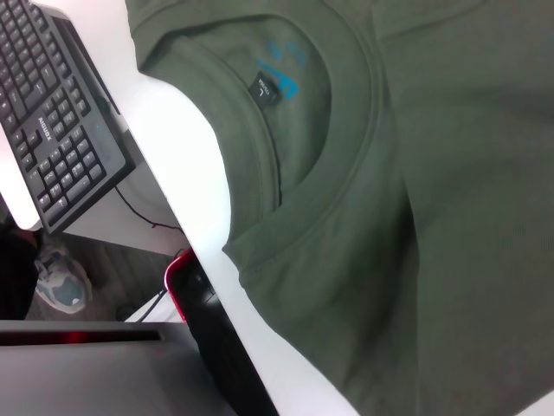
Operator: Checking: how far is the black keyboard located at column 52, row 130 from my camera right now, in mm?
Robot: About 591 millimetres.
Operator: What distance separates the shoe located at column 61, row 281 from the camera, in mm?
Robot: About 1112 millimetres.
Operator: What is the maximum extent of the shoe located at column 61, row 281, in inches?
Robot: About 6 inches.
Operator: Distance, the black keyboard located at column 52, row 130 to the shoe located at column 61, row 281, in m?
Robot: About 0.61 metres.
